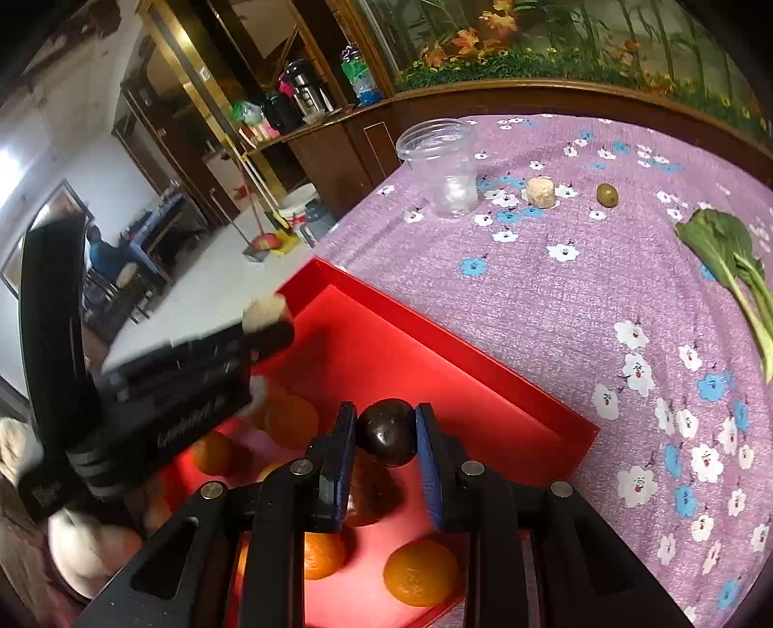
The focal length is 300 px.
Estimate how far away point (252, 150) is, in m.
1.473
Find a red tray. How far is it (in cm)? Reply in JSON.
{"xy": [361, 347], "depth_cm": 21.0}
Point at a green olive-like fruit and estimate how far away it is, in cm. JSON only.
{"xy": [608, 197], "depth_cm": 20.1}
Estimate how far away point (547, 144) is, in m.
0.300
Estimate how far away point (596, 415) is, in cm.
13.0
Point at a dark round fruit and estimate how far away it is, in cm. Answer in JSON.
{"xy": [387, 423], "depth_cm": 11.5}
